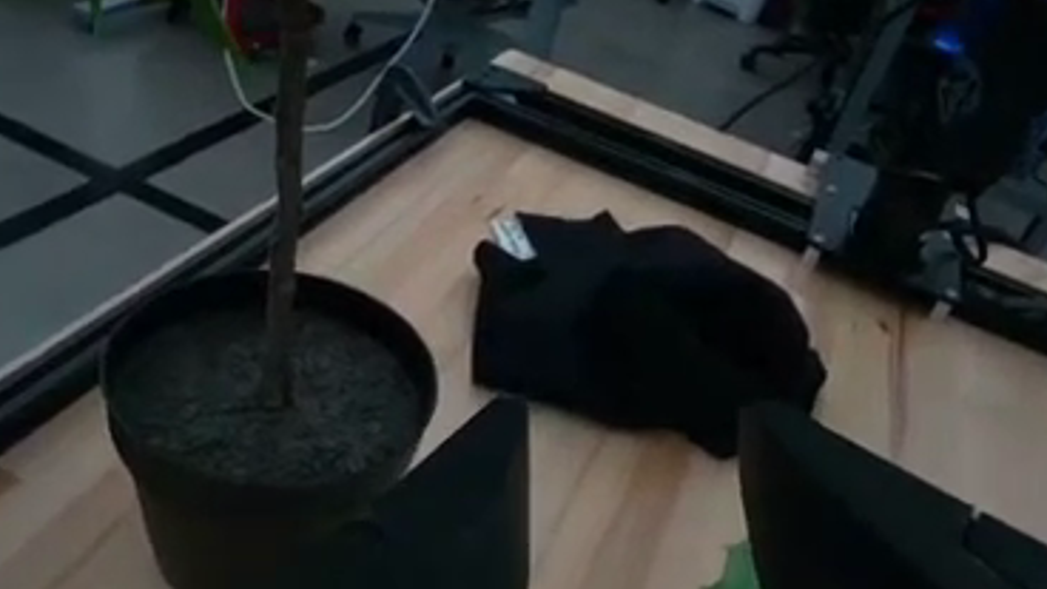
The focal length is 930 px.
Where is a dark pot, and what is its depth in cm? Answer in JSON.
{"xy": [229, 524], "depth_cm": 31.1}
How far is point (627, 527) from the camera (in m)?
0.46
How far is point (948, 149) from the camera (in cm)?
65.1
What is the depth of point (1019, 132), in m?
0.61
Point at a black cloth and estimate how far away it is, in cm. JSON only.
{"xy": [635, 328], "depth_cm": 50.7}
